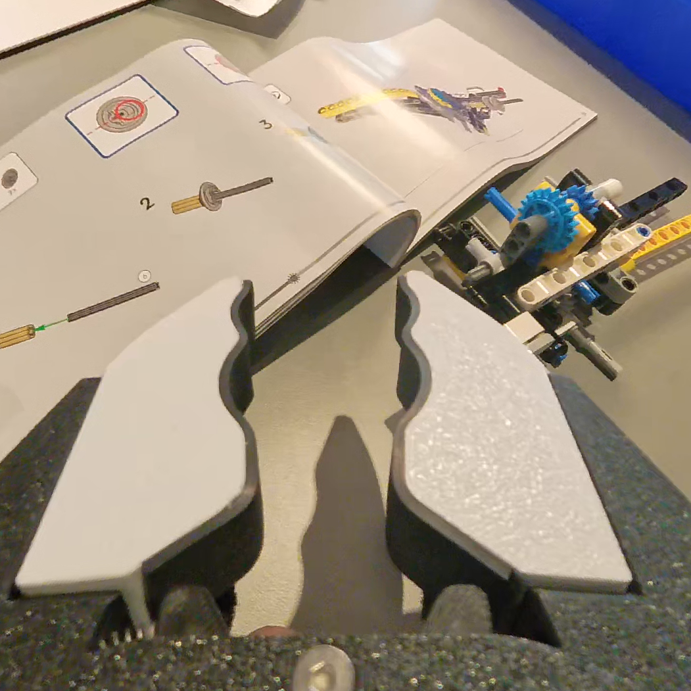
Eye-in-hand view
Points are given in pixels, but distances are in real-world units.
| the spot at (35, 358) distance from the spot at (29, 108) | 144mm |
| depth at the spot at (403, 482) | 75mm |
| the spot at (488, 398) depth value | 89mm |
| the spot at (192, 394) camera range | 89mm |
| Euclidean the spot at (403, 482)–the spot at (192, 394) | 38mm |
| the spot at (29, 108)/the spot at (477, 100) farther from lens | the spot at (477, 100) |
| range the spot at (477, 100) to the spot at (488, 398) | 263mm |
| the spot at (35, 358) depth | 167mm |
